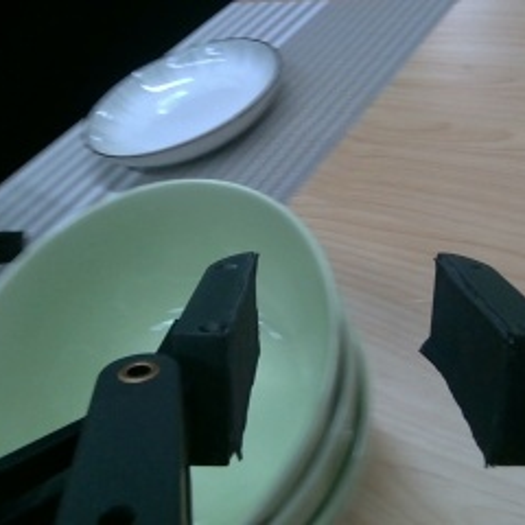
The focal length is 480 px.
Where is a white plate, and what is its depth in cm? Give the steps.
Pixel: (180, 106)
Edges: (94, 150), (278, 58)
Size in pixels = √((278 − 94)² + (150 − 58)²) = 206 px
Physical size ≈ 17.4 cm
Distance = focal length × physical size ÷ size in pixels = 480 × 17.4 ÷ 206 = 40.5 cm
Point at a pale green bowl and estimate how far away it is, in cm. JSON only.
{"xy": [77, 309], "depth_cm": 18.7}
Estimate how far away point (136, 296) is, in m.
0.194
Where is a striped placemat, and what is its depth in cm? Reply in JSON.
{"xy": [344, 40], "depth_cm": 45.5}
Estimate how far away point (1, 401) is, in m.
0.165
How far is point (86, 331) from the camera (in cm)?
18.9
